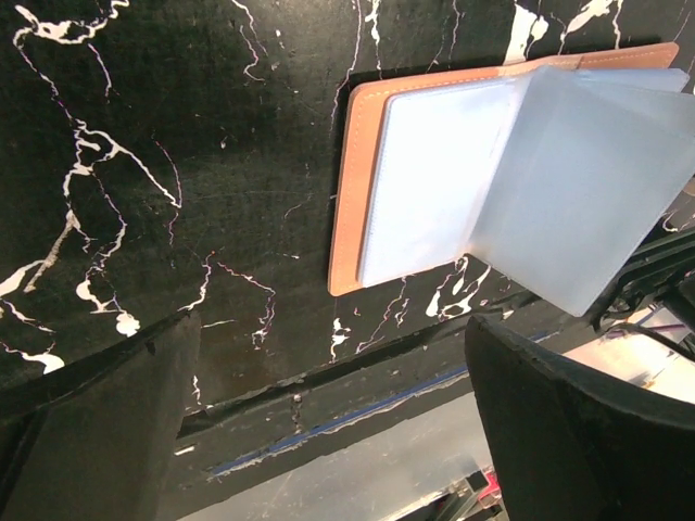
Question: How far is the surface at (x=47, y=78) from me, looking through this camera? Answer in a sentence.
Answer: The surface at (x=47, y=78) has a depth from the camera of 4.5 in.

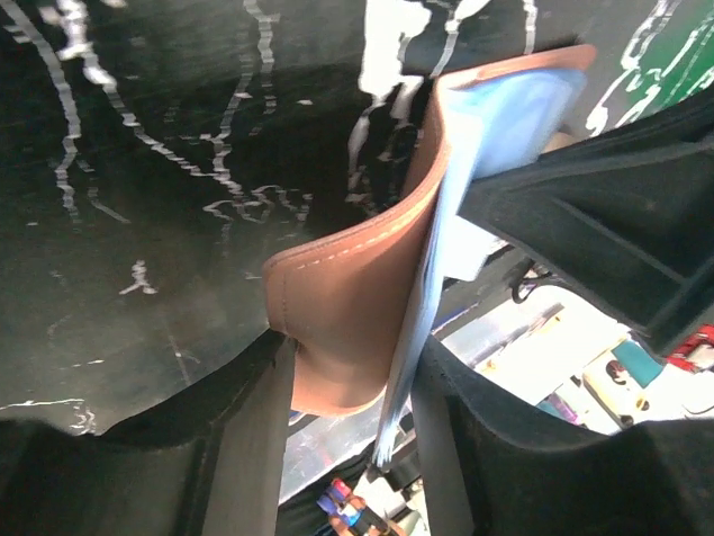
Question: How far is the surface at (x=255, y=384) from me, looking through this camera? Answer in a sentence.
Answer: The surface at (x=255, y=384) has a depth from the camera of 3.7 in.

